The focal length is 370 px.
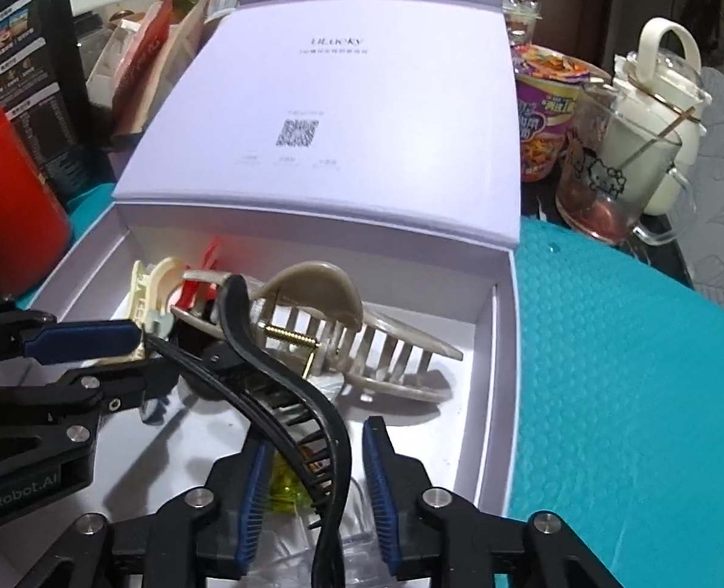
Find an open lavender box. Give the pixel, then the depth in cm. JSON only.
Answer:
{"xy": [498, 399], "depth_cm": 12.4}

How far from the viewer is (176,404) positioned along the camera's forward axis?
0.16 metres

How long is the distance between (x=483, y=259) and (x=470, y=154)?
5.1 centimetres

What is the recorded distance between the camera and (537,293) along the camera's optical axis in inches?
7.87

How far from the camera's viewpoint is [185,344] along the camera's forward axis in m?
0.16

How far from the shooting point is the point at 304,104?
184 millimetres

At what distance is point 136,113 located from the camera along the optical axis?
234mm

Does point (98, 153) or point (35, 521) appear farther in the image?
point (98, 153)

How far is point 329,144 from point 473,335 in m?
0.12

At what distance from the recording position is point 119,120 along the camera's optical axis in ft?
0.79

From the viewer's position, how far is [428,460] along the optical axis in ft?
0.48

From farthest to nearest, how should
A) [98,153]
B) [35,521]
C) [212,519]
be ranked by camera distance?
[98,153] > [35,521] > [212,519]

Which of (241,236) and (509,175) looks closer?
(509,175)

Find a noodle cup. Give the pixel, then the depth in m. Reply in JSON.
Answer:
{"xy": [546, 110], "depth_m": 0.241}

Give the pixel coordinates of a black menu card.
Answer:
(18, 73)

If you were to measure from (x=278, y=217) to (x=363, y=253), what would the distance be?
0.141 feet

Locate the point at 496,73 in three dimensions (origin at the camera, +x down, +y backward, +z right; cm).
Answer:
(-13.0, -18.2, 8.2)

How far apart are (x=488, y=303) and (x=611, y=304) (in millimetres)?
100

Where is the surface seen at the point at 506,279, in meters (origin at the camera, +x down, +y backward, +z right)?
(-0.007, -0.147, 0.060)

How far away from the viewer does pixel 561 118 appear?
0.25 meters
